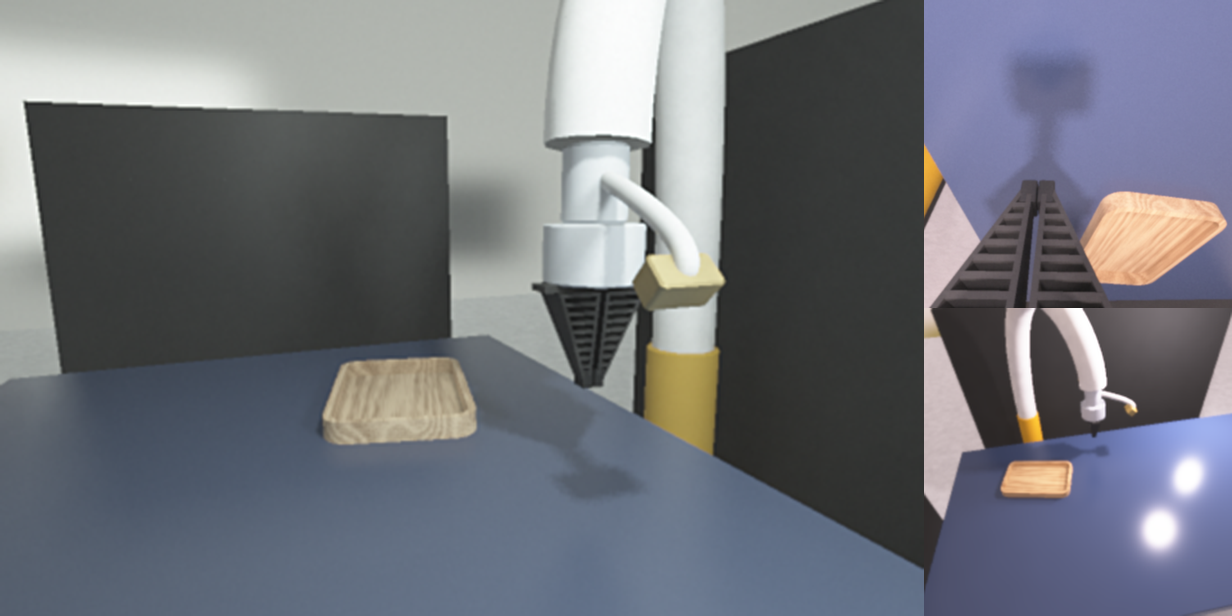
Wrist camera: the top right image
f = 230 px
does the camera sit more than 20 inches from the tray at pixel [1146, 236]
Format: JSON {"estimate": false}
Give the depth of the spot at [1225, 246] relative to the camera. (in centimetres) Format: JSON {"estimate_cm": 35.4}
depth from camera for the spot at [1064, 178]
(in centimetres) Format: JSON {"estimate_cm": 23.3}
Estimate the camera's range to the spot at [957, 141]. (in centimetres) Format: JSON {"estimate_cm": 19.2}
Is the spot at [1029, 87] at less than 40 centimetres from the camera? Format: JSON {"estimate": true}
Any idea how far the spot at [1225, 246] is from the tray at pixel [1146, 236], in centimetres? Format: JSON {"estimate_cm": 13.0}
